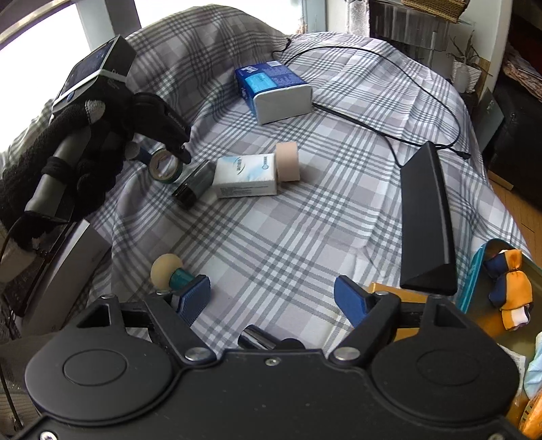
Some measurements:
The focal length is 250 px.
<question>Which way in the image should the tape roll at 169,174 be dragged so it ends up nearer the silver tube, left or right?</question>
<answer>right</answer>
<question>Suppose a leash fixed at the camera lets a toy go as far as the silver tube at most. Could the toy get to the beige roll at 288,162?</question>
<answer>no</answer>
